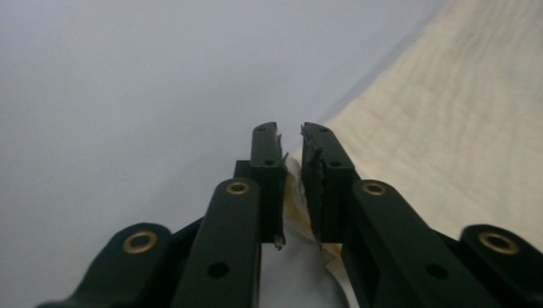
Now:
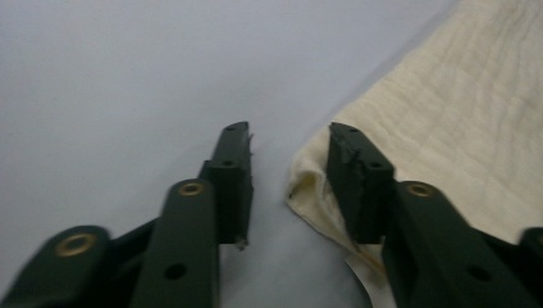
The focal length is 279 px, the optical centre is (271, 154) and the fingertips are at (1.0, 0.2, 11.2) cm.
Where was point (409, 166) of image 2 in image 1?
[381, 175]
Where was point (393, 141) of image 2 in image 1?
[368, 153]
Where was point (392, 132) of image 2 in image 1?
[366, 145]
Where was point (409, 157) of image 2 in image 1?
[381, 167]
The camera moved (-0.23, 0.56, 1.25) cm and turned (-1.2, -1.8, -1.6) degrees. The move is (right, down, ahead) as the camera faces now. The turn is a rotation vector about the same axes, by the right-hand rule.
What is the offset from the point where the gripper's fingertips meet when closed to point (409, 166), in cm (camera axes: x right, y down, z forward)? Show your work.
Match in image 1: (381, 175)
Lens distortion: small
Corrected for the turn = (381, 175) rotated by (1.2, 1.8, 1.6) degrees = (391, 173)
Disparity in x = 391 - 409 = -18 px
Pixels from centre = 391 - 271 = 120 px
Depth = (focal length * move right - pixels from centre * move ahead) / disparity = (279 * (-0.23) - 120 * 1.25) / (-18) = (-64.17 - 150) / (-18) = -214.17 / (-18) = 11.9 cm
Right of the camera = (x - centre x) * depth / focal length = (409 - 271) * 11.9 / 279 = 5.9 cm
Down from the camera = (y - centre y) * depth / focal length = (166 - 154) * 11.9 / 279 = 0.5 cm
Offset = (right, down, depth) - fingertips = (5.9, 0.5, 11.9) - (1.0, 0.2, 11.2) = (4.9, 0.3, 0.7) cm
Would the fingertips close on that exact spot? maybe
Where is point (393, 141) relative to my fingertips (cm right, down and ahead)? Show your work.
Match in image 1: (368, 153)
Lens distortion: small
Corrected for the turn = (368, 153) rotated by (1.2, 1.8, 1.6) degrees = (378, 150)
Disparity in x = 378 - 393 = -15 px
Pixels from centre = 378 - 271 = 107 px
Depth = (focal length * move right - pixels from centre * move ahead) / disparity = (279 * (-0.23) - 107 * 1.25) / (-15) = (-64.17 - 133.75) / (-15) = -197.92 / (-15) = 13.2 cm
Right of the camera = (x - centre x) * depth / focal length = (393 - 271) * 13.2 / 279 = 5.8 cm
Down from the camera = (y - centre y) * depth / focal length = (141 - 154) * 13.2 / 279 = -0.6 cm
Offset = (right, down, depth) - fingertips = (5.8, -0.6, 13.2) - (1.0, 0.2, 11.2) = (4.8, -0.8, 2.0) cm
Would the fingertips close on that exact spot? no
